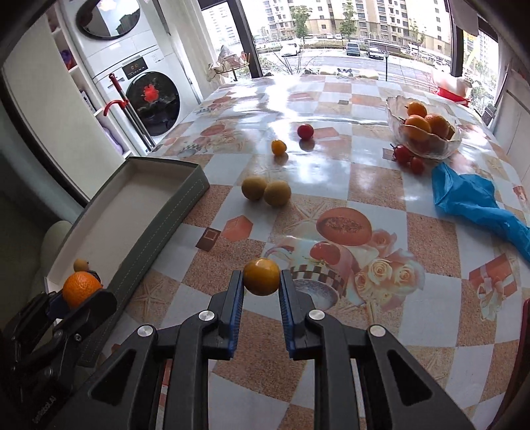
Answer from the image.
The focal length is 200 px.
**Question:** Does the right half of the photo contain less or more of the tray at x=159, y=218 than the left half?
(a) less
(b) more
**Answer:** a

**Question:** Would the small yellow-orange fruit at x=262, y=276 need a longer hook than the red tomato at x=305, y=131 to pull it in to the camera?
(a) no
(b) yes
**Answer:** a

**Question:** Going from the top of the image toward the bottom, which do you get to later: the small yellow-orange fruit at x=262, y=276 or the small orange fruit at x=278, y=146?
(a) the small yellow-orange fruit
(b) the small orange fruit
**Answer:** a

